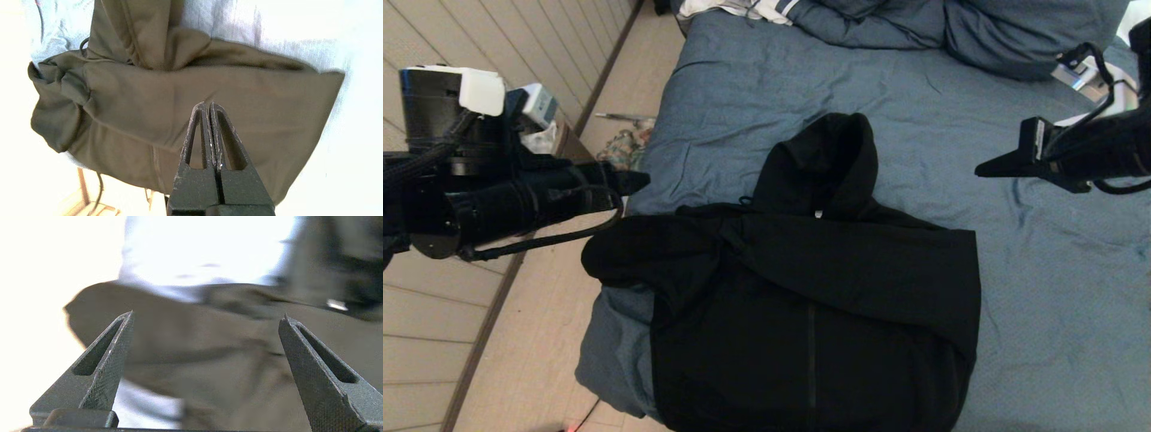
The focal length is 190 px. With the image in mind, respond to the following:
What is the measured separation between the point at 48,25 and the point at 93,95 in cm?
19.0

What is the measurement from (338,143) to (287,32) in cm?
18.6

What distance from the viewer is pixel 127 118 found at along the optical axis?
42.9cm

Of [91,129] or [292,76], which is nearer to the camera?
[292,76]

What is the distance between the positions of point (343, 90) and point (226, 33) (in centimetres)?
19.4

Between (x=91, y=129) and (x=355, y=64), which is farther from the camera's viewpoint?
(x=91, y=129)

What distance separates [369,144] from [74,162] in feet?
2.124

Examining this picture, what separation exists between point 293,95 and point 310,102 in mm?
24

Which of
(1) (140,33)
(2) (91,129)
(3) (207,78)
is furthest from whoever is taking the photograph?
(2) (91,129)

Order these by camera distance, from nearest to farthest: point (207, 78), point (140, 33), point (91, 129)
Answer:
point (140, 33), point (207, 78), point (91, 129)

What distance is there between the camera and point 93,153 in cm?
50.5

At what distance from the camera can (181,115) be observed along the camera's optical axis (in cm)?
37.1

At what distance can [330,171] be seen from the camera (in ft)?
1.008

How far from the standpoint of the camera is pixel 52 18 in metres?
0.424

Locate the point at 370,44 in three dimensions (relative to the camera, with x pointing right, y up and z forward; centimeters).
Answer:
(23.3, 8.5, 24.7)

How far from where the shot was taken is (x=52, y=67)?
0.457 m

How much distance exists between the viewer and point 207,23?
0.320 metres

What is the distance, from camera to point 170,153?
419 millimetres

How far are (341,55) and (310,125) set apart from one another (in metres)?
0.104

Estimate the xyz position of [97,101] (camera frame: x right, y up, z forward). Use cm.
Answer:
(-21.1, 1.9, 43.5)

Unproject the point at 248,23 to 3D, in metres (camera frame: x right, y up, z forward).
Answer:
(0.089, 0.134, 0.297)

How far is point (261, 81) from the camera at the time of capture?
0.945 ft

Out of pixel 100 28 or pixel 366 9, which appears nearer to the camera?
pixel 366 9
